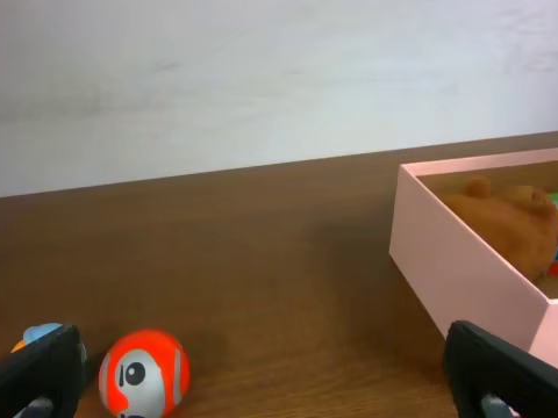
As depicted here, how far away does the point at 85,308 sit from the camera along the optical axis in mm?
355

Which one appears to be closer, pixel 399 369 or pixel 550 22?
pixel 399 369

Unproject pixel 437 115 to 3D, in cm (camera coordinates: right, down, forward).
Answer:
(27.0, -16.0, 65.0)

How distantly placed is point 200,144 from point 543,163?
0.451 meters

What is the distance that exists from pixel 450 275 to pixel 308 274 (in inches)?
5.50

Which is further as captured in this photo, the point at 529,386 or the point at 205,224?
the point at 205,224

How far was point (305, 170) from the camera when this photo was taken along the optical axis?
605 mm

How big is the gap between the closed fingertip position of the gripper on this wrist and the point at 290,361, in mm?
215

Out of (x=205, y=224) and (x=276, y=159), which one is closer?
(x=205, y=224)

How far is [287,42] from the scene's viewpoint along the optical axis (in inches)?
21.80

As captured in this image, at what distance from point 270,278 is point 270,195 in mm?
179

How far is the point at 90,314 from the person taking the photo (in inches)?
13.73

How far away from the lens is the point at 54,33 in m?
0.496

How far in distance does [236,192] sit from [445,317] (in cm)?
33.9

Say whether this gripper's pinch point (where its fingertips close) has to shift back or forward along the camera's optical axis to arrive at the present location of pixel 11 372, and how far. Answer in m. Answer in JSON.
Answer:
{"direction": "back", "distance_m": 0.027}

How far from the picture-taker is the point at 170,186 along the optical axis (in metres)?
0.583

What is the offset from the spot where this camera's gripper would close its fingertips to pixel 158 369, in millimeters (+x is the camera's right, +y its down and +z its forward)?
(-72, 67, 137)

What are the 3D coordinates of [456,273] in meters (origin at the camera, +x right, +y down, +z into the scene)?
(0.128, 0.047, 0.274)

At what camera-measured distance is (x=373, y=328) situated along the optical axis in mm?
317

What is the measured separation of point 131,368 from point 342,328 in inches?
6.68

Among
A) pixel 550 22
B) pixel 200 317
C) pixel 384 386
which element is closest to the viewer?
pixel 384 386

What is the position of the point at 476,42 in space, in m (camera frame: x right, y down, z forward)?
(0.312, -0.265, 0.603)

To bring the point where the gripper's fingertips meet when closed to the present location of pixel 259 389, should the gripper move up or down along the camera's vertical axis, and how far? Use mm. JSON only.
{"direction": "down", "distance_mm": 97}

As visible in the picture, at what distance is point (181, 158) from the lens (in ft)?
1.990

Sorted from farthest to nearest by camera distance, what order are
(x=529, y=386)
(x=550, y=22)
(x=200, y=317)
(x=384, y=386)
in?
(x=550, y=22), (x=200, y=317), (x=384, y=386), (x=529, y=386)

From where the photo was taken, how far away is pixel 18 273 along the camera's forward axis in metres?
0.409

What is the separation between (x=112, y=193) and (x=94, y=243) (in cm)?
14.0
